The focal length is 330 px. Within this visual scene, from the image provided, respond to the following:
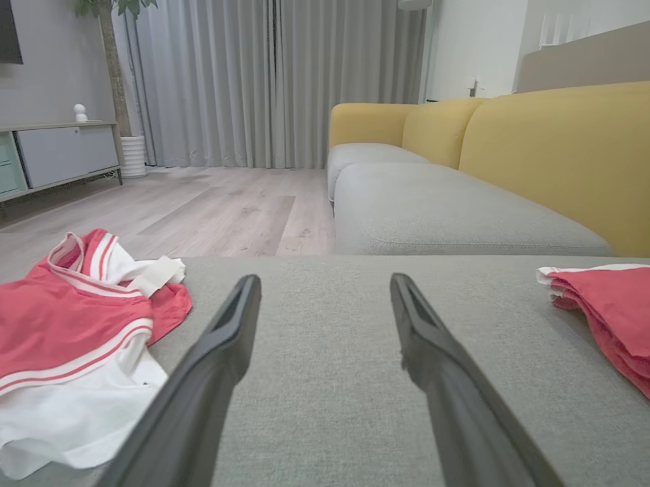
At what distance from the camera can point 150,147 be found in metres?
3.683

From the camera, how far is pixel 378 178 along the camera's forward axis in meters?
1.183

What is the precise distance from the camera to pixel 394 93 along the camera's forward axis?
3539 mm

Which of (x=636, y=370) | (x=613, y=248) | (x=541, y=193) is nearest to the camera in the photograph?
(x=636, y=370)

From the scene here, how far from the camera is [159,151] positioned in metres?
3.696

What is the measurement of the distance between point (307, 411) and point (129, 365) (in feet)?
0.468

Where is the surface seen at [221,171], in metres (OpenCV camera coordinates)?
(-1.084, -0.753, 3.489)

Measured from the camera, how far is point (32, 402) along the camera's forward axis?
200 millimetres

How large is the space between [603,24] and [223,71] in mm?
3148

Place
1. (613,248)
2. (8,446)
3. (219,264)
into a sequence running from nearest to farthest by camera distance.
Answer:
(8,446) < (219,264) < (613,248)

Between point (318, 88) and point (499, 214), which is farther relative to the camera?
point (318, 88)

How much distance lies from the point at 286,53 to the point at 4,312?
3738 millimetres

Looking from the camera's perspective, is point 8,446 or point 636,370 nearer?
point 8,446

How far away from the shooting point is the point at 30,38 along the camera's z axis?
7.208ft

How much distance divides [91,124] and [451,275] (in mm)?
2811

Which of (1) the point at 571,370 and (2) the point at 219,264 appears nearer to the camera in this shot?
(1) the point at 571,370

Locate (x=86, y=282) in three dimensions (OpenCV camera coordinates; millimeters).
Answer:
(-235, 38, 319)

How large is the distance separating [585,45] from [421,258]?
1.448m

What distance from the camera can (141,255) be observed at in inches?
56.14

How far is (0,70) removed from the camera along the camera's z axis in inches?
78.07

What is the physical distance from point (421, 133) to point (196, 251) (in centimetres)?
166.2

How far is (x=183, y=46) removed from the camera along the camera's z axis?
3.377 m

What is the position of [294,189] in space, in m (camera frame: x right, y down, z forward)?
(-0.245, -0.445, 2.738)
